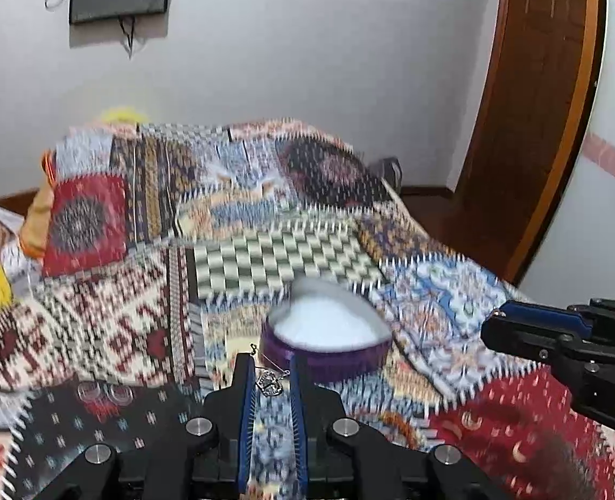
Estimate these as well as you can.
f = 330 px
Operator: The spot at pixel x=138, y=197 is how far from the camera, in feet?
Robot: 1.8 feet
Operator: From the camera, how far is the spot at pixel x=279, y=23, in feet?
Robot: 4.0 feet
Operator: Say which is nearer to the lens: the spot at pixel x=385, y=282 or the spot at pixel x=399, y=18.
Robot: the spot at pixel x=385, y=282
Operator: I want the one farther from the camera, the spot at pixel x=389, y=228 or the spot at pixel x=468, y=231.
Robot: the spot at pixel x=468, y=231
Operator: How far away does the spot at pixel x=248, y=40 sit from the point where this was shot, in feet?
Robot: 4.0 feet
